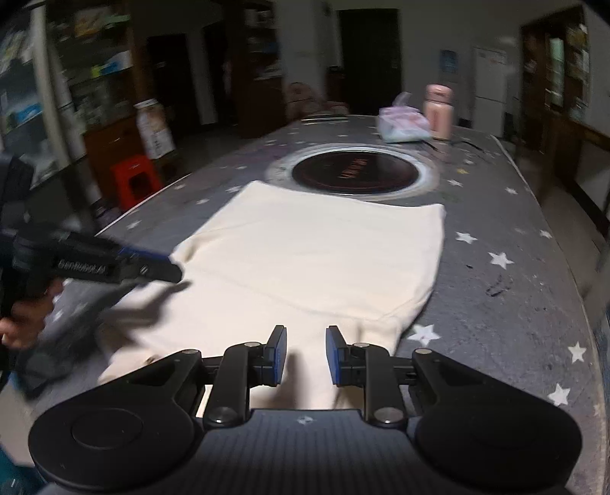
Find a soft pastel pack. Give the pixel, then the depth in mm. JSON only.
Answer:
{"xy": [404, 124], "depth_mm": 589}

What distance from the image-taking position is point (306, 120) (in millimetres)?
914

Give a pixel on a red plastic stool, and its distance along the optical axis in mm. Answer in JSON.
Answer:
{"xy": [135, 180], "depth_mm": 1728}

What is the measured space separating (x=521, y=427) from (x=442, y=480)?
23 mm

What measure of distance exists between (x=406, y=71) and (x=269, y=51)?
7.129 ft

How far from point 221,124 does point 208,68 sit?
1069mm

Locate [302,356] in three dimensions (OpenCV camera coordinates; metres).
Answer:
(-0.002, 0.060, 0.177)

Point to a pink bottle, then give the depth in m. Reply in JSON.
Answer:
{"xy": [438, 110], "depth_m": 0.594}

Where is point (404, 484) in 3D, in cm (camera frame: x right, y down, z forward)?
(1.7, 3.8, 3.5)

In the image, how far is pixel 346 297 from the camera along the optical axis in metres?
0.23

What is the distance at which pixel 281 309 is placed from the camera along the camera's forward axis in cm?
21.1

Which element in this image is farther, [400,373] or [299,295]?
[299,295]

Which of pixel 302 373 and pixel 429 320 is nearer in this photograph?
pixel 302 373

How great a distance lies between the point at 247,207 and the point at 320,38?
439.7 centimetres

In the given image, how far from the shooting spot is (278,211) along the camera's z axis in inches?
14.15

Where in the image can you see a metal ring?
[356, 173]

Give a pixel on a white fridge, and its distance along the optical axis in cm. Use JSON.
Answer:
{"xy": [490, 92], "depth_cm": 286.0}

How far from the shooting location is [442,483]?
3.4 centimetres

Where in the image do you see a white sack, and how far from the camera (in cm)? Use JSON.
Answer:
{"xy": [154, 127], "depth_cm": 180.4}

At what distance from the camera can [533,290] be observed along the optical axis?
21.7 cm

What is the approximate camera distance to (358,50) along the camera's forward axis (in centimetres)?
358.6

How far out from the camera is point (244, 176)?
0.51 m

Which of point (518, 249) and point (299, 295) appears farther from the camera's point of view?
point (518, 249)
